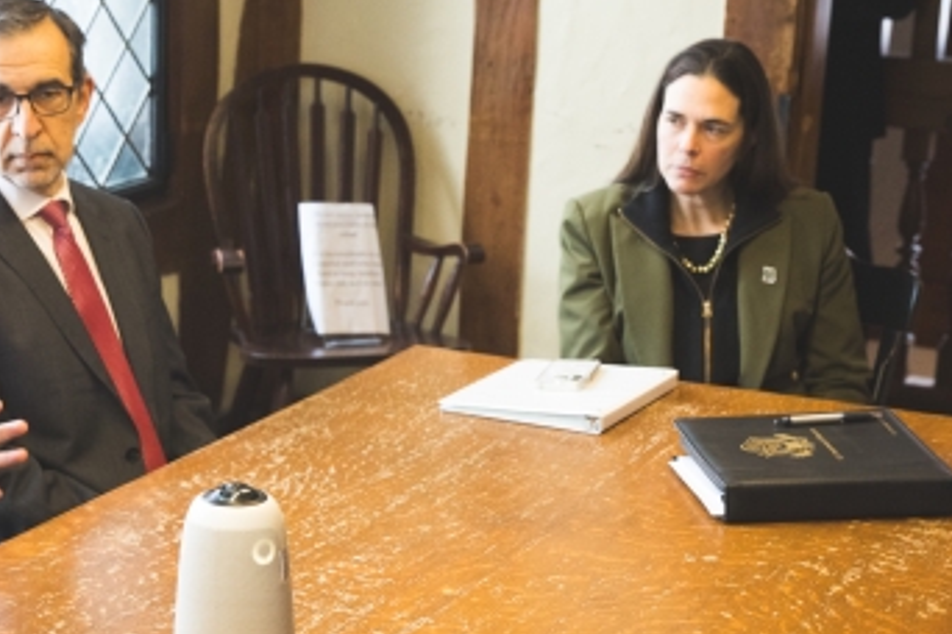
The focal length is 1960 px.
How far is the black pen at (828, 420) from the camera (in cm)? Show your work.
Edge pixels: (775, 421), (882, 417)
Real size across the line of sight ≈ 15.7 cm
Size in the image = √((882 - 775)² + (421 - 417)²) = 107 px
Depth = focal length · real size / size in the image = 1960 · 15.7 / 107 = 287.6 cm
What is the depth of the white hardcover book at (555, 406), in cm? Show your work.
Edge pixels: (440, 407), (678, 381)
Real size across the line of sight ≈ 37.2 cm
Size in the image = √((678 - 440)² + (407 - 381)²) = 239 px
Depth = focal length · real size / size in the image = 1960 · 37.2 / 239 = 305.1 cm
